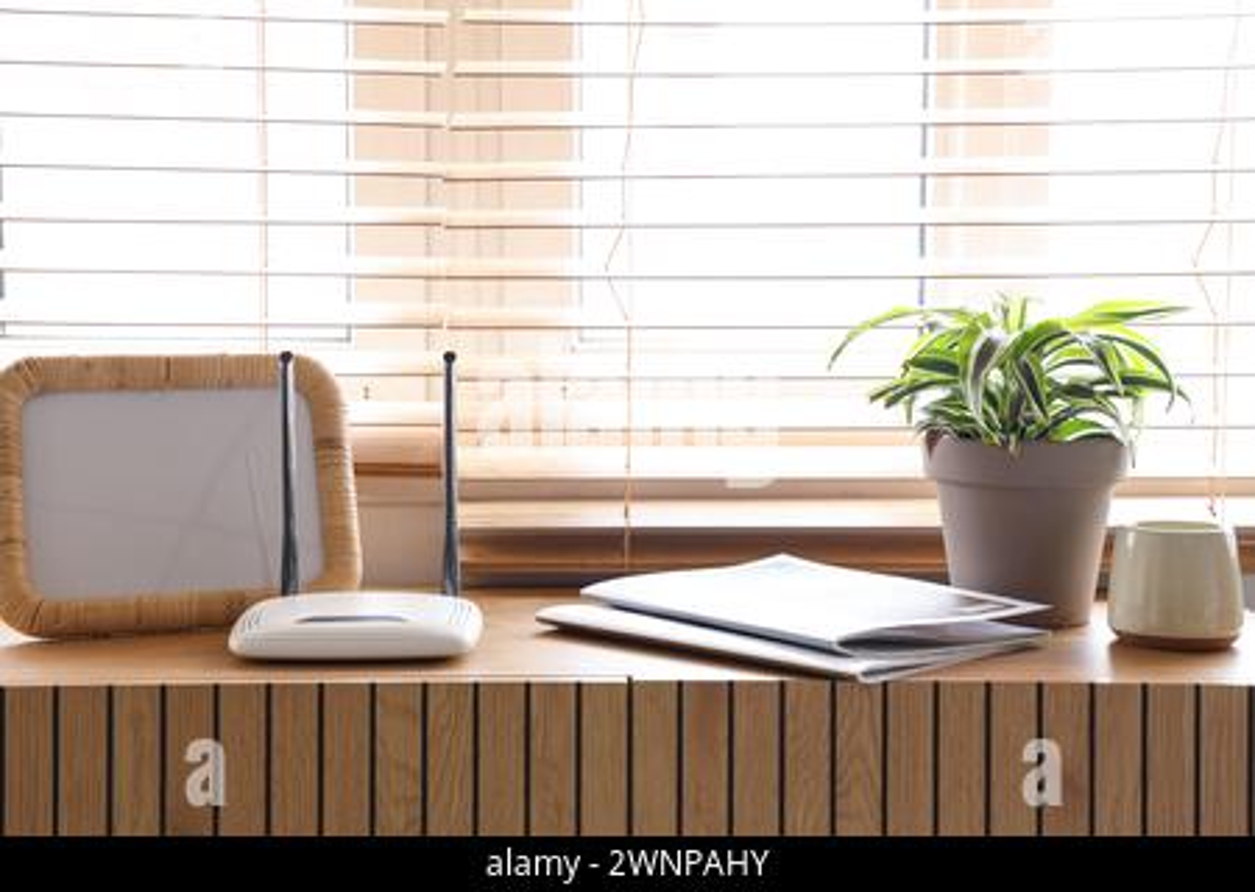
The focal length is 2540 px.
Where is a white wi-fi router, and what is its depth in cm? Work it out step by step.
Pixel: (361, 609)
Edge pixels: (336, 659), (444, 355)
Apparent span = √((444 − 336)² + (659 − 355)²) = 323 px
True span ≈ 21.4 cm
Distance = focal length × true span / apparent span = 2540 × 21.4 / 323 = 168.3 cm
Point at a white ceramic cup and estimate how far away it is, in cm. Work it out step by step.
Pixel: (1175, 586)
Edge pixels: (1111, 564), (1242, 609)
Apparent span = √((1242 − 1111)² + (609 − 564)²) = 139 px
True span ≈ 9.5 cm
Distance = focal length × true span / apparent span = 2540 × 9.5 / 139 = 173.6 cm
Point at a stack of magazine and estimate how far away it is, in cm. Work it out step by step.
Pixel: (804, 617)
Edge pixels: (542, 611), (1044, 634)
Apparent span = √((1044 − 542)² + (634 − 611)²) = 503 px
True span ≈ 34.5 cm
Distance = focal length × true span / apparent span = 2540 × 34.5 / 503 = 174.2 cm
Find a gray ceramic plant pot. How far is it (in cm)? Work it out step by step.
Pixel: (1027, 519)
Edge pixels: (927, 444), (1097, 572)
Apparent span = √((1097 − 927)² + (572 − 444)²) = 213 px
True span ≈ 15.4 cm
Distance = focal length × true span / apparent span = 2540 × 15.4 / 213 = 183.6 cm
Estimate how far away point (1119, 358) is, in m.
1.841
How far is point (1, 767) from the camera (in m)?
1.619
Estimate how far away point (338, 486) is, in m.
1.862
